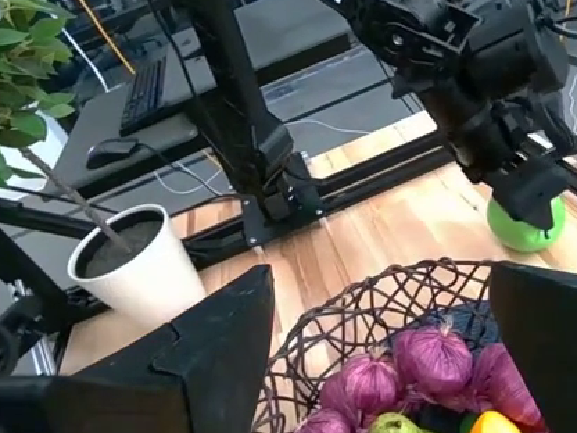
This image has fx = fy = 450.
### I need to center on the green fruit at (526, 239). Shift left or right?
right

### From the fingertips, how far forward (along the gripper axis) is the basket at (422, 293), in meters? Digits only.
0.293

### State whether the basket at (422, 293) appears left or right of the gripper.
right

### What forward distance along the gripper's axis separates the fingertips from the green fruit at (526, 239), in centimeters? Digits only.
36.1

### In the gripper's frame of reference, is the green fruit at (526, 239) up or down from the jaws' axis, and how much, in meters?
down by 0.156

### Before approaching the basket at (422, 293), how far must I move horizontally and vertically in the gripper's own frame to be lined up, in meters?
right by 0.069; down by 0.184

